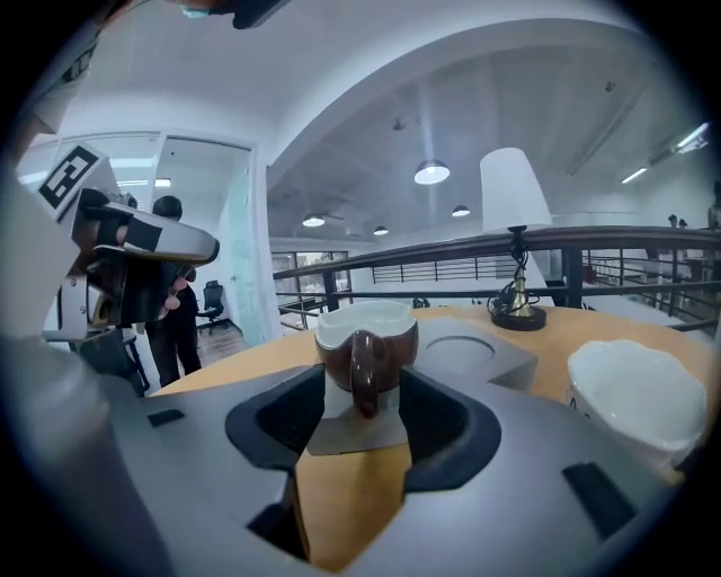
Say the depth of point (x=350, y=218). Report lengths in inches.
185.7 in
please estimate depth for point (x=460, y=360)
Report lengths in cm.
15.5 cm
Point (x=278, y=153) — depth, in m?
1.310 m
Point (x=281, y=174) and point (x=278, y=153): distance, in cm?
31.7 cm
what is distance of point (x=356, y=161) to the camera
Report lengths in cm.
319.2 cm
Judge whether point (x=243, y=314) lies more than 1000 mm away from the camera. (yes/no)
yes
